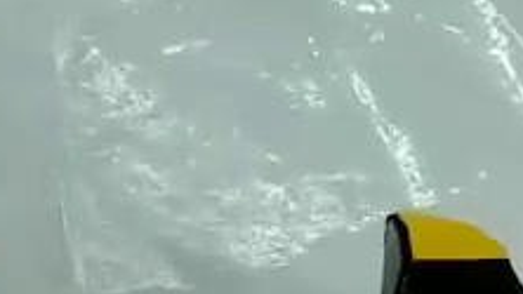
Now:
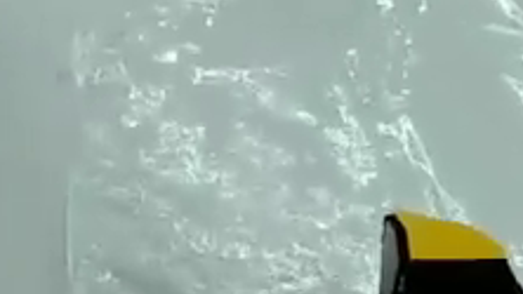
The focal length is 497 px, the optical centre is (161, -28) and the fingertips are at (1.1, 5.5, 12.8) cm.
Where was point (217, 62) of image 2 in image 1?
[185, 39]
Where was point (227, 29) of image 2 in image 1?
[194, 12]
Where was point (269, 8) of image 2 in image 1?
out of view
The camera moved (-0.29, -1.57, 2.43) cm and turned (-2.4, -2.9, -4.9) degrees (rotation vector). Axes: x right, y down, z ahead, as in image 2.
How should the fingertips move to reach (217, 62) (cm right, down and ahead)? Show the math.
In image 1: (185, 39)
Lens distortion: small
Corrected for the turn = (185, 39) rotated by (2.4, 2.9, 4.9) degrees = (205, 21)
Disparity in y = 21 - 62 = -41 px
Pixels from centre = 21 - (-28) = 49 px
Depth = (focal length * move down - pixels from centre * move ahead) / disparity = (497 * (-1.57) - 49 * 2.43) / (-41) = (-780.29 - 119.07) / (-41) = -899.36 / (-41) = 21.9 cm
Right of the camera = (x - centre x) * depth / focal length = (217 - 161) * 21.9 / 497 = 2.5 cm
Down from the camera = (y - centre y) * depth / focal length = (62 - (-28)) * 21.9 / 497 = 4.0 cm
Offset = (right, down, depth) - fingertips = (2.5, 4.0, 21.9) - (1.1, 5.5, 12.8) = (1.4, -1.5, 9.1) cm
Between the fingers? no
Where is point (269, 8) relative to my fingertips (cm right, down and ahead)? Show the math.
In image 1: out of view, so can't triangulate
Depth: about 23.9 cm
Right of the camera = (x - centre x) * depth / focal length = (269 - 161) * 23.9 / 497 = 5.2 cm
Down from the camera = (y - centre y) * depth / focal length = (8 - (-28)) * 23.9 / 497 = 1.7 cm
Offset = (right, down, depth) - fingertips = (5.2, 1.7, 23.9) - (1.1, 5.5, 12.8) = (4.1, -3.8, 11.1) cm
Between the fingers? no
